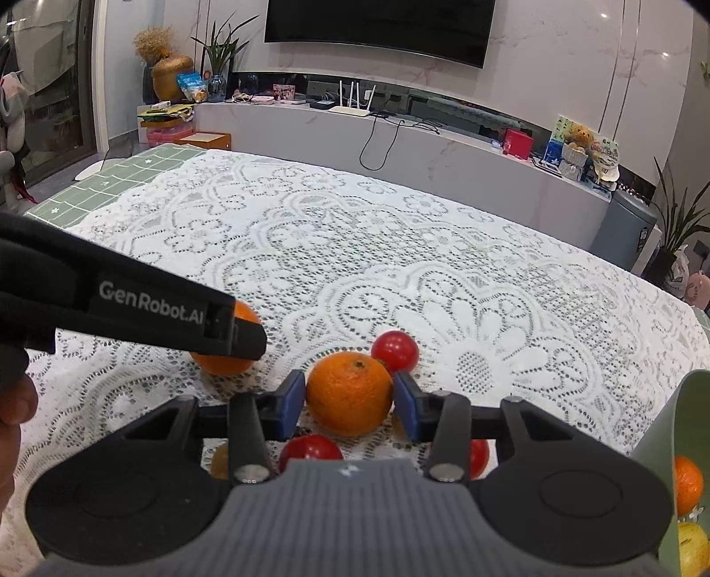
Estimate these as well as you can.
lens-to-spot at (x=412, y=35) distance = 124cm
lens-to-table at (x=555, y=311) distance = 28cm
lens-to-spot at (x=123, y=187) distance = 38cm
lens-to-spot at (x=321, y=115) distance = 150cm
